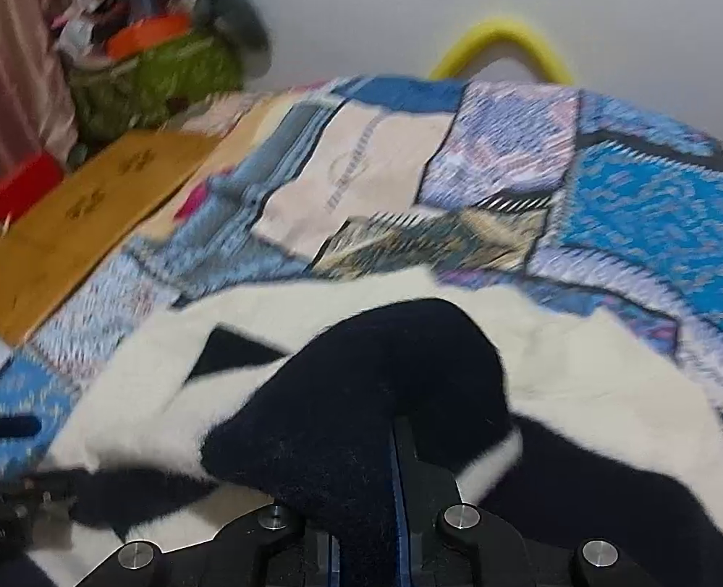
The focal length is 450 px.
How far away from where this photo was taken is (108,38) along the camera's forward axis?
1222 mm

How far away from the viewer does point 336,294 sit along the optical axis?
28.4 centimetres

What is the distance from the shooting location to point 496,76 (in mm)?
1256

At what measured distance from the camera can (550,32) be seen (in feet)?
3.538

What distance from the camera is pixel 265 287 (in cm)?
30.1

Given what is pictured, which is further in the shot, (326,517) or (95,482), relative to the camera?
(95,482)

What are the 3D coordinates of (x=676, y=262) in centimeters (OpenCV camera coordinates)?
(28.6, -3.3, 33.2)

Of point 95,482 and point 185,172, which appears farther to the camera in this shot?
point 185,172

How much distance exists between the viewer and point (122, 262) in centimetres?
42.4

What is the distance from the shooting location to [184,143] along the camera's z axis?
2.535 ft

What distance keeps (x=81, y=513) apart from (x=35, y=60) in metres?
1.861

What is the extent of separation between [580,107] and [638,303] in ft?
1.254

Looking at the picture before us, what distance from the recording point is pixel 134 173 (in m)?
0.708

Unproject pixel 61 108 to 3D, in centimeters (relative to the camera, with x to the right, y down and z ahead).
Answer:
(-118.7, -76.1, 137.2)

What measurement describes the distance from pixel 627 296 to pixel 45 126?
1.902 meters

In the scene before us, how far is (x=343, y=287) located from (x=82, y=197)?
650 millimetres

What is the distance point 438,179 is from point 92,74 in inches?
58.48

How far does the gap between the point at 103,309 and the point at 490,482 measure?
37.0 centimetres

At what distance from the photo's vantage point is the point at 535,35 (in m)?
1.107

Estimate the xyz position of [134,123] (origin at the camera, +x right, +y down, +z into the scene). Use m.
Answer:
(-0.815, -0.629, 1.383)

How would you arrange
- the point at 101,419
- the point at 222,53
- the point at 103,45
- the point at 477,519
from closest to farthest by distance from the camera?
the point at 477,519
the point at 101,419
the point at 103,45
the point at 222,53

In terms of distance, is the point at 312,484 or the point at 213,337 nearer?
the point at 312,484

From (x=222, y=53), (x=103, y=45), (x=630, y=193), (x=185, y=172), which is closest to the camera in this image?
(x=630, y=193)
